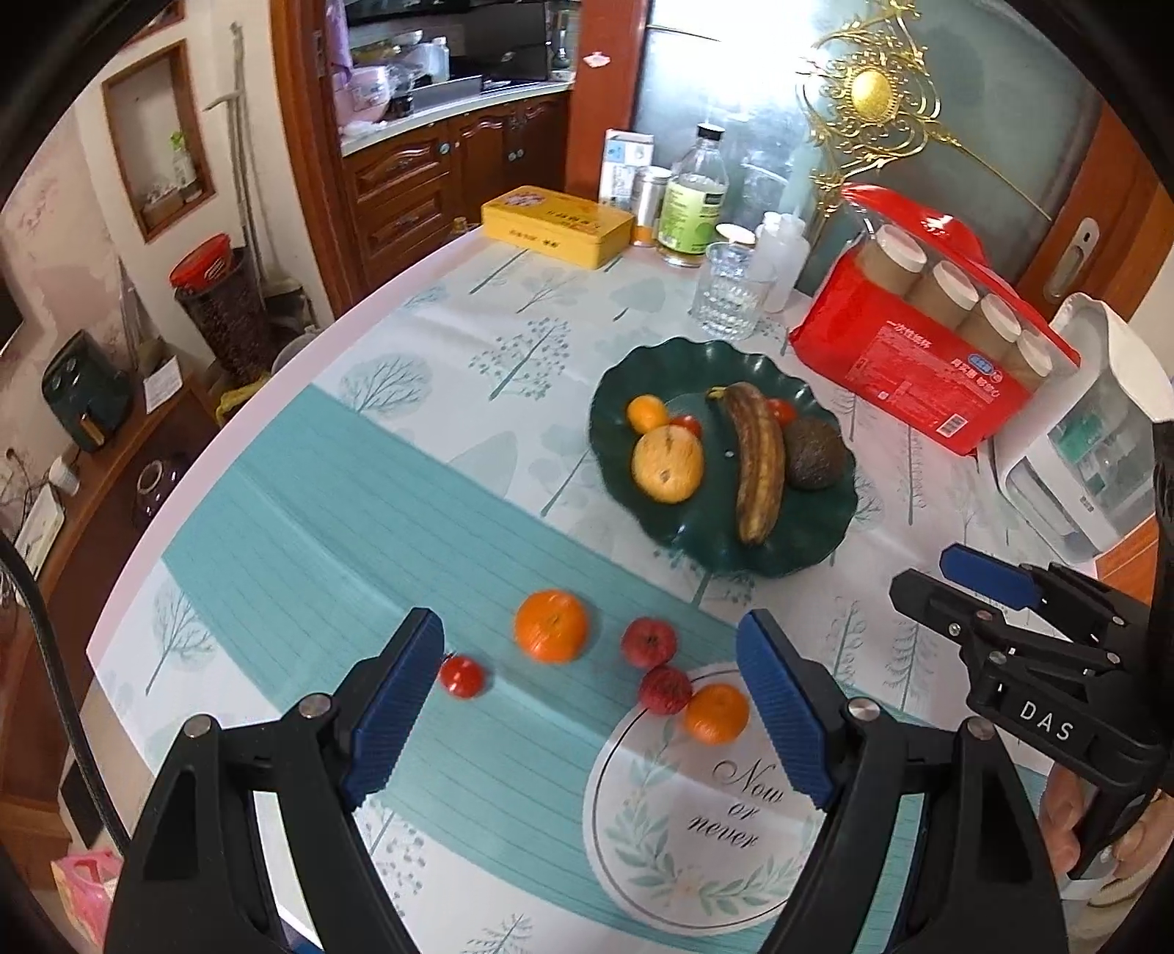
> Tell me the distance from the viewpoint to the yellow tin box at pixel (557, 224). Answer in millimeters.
The yellow tin box at pixel (557, 224) sits about 476mm away.
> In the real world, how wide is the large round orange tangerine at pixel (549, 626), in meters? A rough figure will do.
Close to 0.05m.
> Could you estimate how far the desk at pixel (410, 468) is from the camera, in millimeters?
Maybe 341mm.
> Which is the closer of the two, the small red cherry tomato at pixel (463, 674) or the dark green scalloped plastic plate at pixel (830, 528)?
Closer: the small red cherry tomato
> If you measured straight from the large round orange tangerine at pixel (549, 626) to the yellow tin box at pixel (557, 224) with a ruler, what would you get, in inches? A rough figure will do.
roughly 18in
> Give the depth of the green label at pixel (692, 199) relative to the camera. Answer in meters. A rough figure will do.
Around 0.45m.
